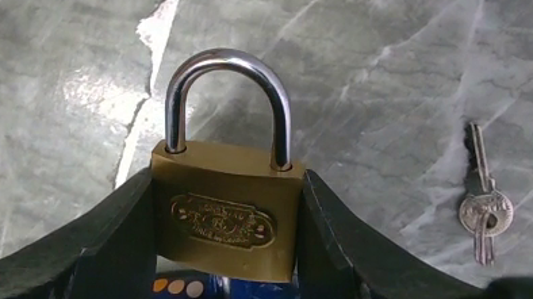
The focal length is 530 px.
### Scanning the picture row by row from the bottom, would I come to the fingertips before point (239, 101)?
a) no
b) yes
b) yes

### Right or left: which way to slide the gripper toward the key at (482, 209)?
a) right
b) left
a) right

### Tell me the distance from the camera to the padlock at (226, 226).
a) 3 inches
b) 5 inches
b) 5 inches

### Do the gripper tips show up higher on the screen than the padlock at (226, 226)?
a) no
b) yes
b) yes

